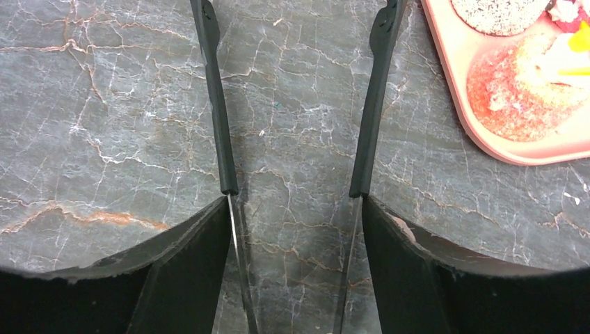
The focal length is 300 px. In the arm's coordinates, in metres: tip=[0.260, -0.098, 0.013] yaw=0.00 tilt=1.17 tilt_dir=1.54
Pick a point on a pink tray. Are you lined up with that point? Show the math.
Pink tray: at (461, 43)
Spot straight below the gripper: (295, 207)
Offset right in the picture ≈ 0.100 m
Offset up in the picture ≈ 0.098 m
Picture right, in the arm's axes = (cos(yaw), sin(yaw)) = (cos(0.00), sin(0.00)) = (1.000, 0.000)
Picture up, in the arm's axes = (-sin(yaw), cos(yaw)) = (0.000, 1.000)
Move = offset right · picture right + offset up · picture up = 0.100 · (1.000, 0.000) + 0.098 · (0.000, 1.000) = (0.100, 0.098) m
Goal = tip + move = (0.260, -0.098) + (0.100, 0.098) = (0.360, 0.000) m
Distance to move = √(0.100² + 0.098²) = 0.140 m
Lined up (within 0.02 m)? 0.140 ≥ 0.02, so no
